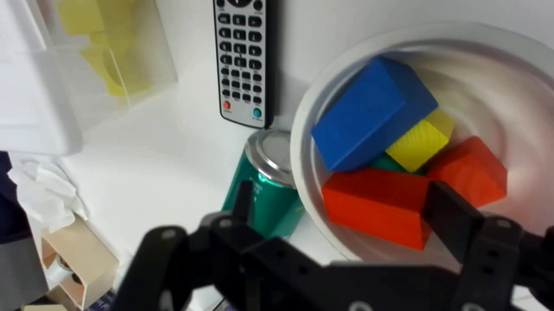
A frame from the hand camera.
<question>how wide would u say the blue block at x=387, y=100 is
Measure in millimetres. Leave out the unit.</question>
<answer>38</answer>
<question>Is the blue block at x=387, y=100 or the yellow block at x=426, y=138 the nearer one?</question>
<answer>blue block</answer>
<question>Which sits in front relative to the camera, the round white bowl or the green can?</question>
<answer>round white bowl</answer>
